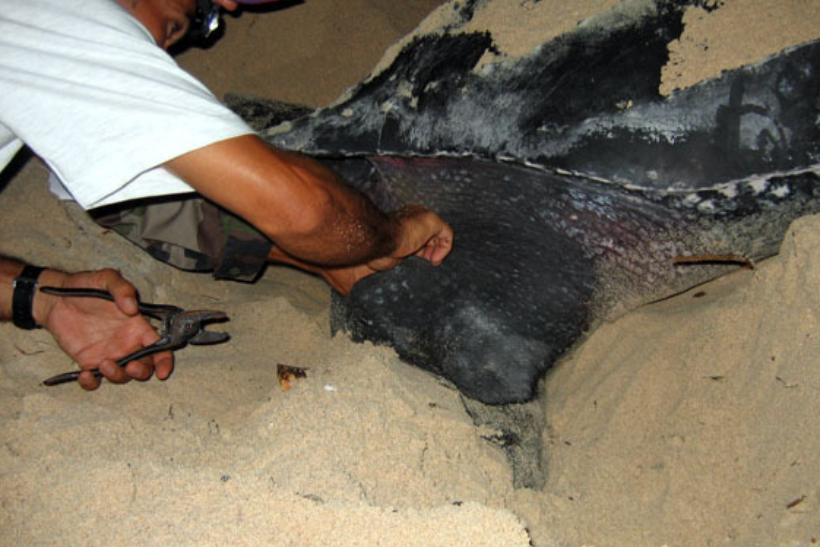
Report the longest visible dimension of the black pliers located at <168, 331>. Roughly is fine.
178 mm
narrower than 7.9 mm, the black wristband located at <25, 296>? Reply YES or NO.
NO
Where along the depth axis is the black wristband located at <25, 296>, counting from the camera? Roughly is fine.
599 mm
